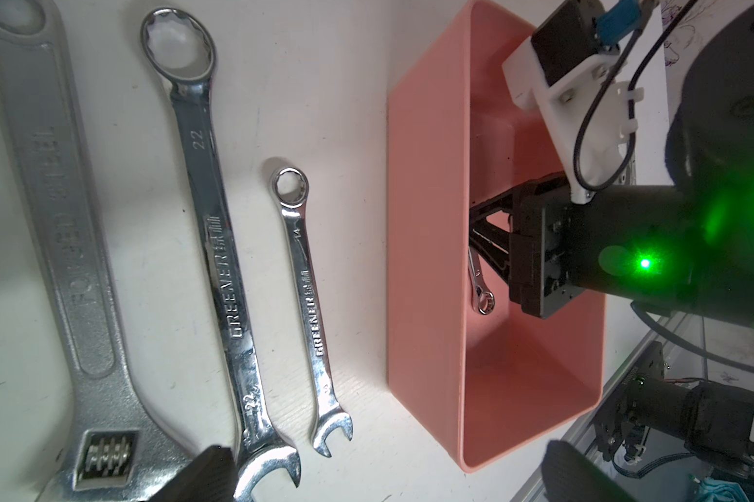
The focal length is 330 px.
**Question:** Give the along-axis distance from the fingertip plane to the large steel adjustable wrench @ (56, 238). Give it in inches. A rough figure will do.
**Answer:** 3 in.

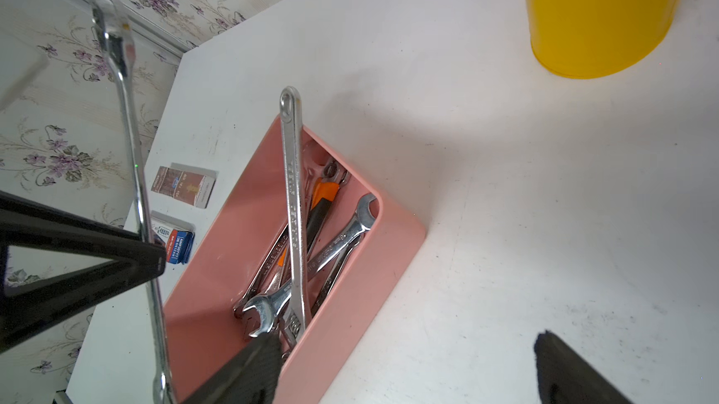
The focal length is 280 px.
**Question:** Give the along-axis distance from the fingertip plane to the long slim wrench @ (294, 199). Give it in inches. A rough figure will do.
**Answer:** 6 in.

